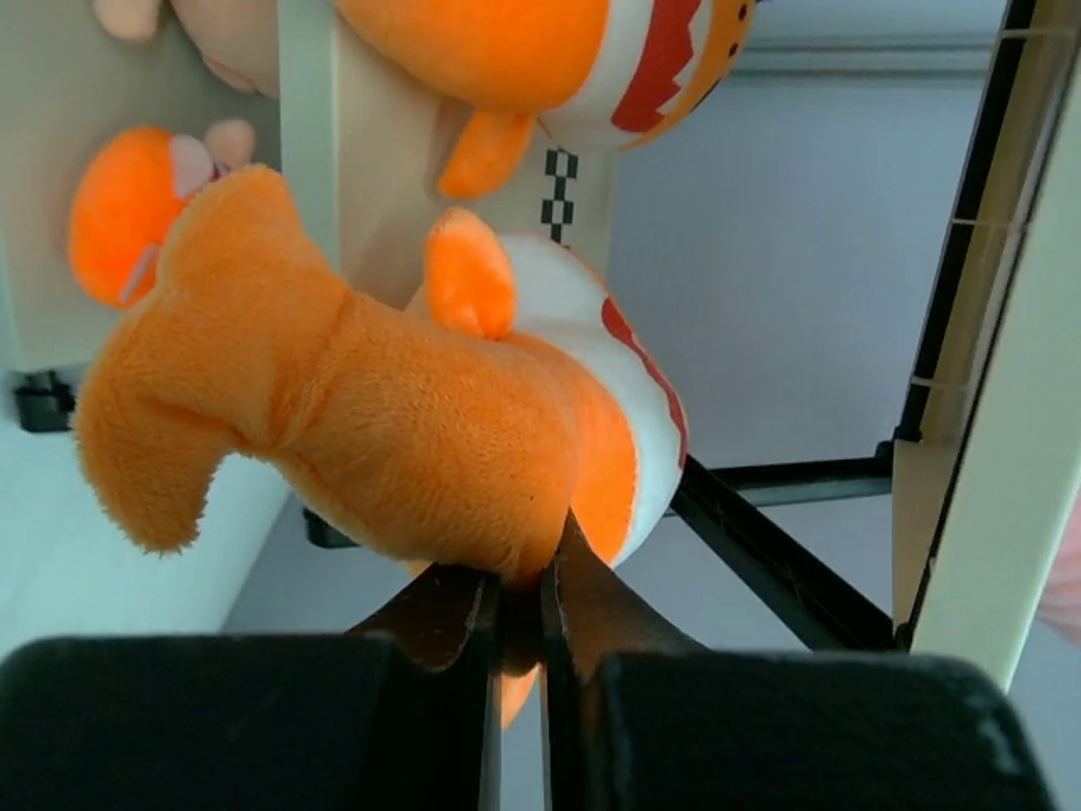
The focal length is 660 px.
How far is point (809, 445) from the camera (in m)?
0.538
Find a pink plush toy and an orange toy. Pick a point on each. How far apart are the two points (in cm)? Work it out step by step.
Pink plush toy: pixel (233, 32), depth ≈ 32.3 cm
Orange toy: pixel (141, 181), depth ≈ 29.4 cm
Offset in the image plane ≈ 8.8 cm
Depth offset = 32.3 − 29.4 = 2.9 cm
Straight-line distance = √(offset in the image plane² + depth offset²) = √(8.8² + 2.9²) = 9.3 cm
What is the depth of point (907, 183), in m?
0.581
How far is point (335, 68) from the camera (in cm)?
19.4
